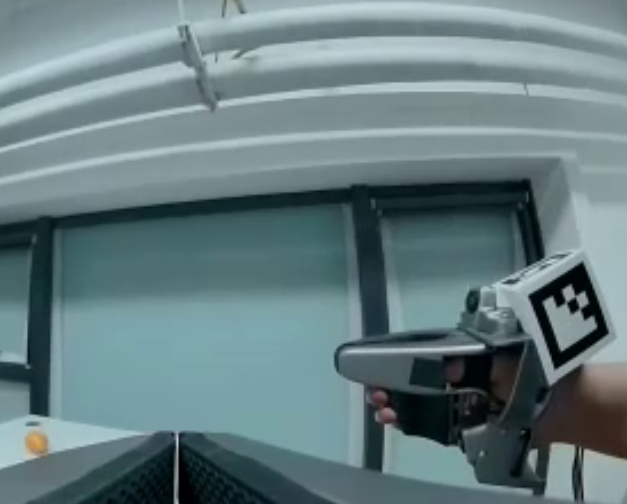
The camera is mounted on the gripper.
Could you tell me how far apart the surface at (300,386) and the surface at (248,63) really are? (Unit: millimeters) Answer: 1394mm.
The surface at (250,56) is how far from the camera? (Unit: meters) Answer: 1.168m.
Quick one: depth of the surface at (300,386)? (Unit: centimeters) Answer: 161.4cm.
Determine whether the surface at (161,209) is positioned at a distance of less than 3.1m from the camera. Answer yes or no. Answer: Yes.
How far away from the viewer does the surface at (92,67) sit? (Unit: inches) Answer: 35.6in.
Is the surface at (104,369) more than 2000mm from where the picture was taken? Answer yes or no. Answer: No.
